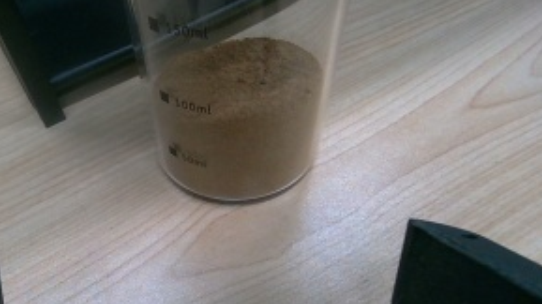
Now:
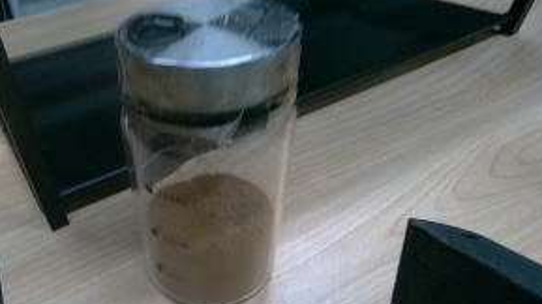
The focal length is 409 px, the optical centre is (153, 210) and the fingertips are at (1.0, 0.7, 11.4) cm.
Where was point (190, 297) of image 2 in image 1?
[213, 189]
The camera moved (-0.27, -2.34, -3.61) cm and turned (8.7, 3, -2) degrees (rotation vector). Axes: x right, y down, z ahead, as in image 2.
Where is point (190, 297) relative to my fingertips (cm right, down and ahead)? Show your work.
In image 1: (213, 189)
Lens distortion: small
Corrected for the turn = (213, 189) rotated by (-8.7, -3, 2) degrees = (191, 253)
Disparity in y = 253 - 297 = -44 px
Pixels from centre = 253 - 210 = 43 px
Depth = (focal length · move down - pixels from centre · move ahead) / disparity = (409 · (-2.34) - 43 · (-3.61)) / (-44) = (-957.06 - (-155.23)) / (-44) = -801.83 / (-44) = 18.2 cm
Right of the camera = (x - centre x) · depth / focal length = (190 - 153) · 18.2 / 409 = 1.6 cm
Down from the camera = (y - centre y) · depth / focal length = (297 - 210) · 18.2 / 409 = 3.9 cm
Offset = (right, down, depth) - fingertips = (1.6, 3.9, 18.2) - (1.0, 0.7, 11.4) = (0.6, 3.2, 6.8) cm
Would closing now pinch that exact spot? no
